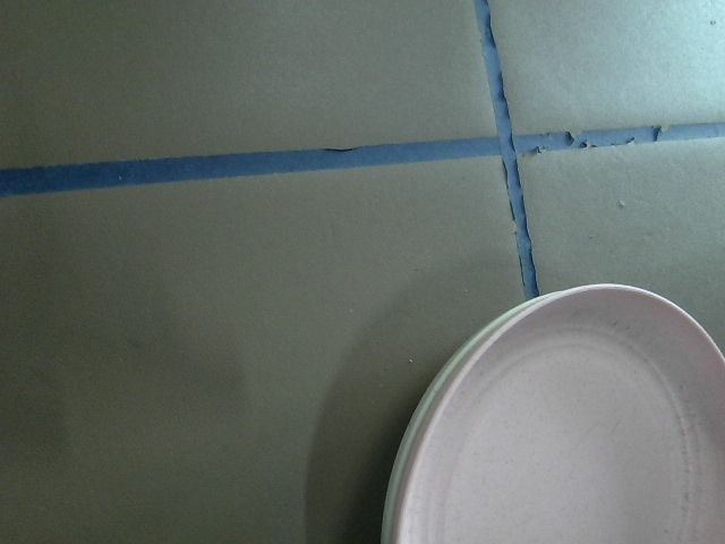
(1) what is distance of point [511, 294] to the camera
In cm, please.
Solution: Somewhere near 28cm.
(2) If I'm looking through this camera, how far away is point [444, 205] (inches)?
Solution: Somewhere near 11in.
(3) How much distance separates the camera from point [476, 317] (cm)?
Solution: 27cm from the camera.
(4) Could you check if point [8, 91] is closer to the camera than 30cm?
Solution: Yes
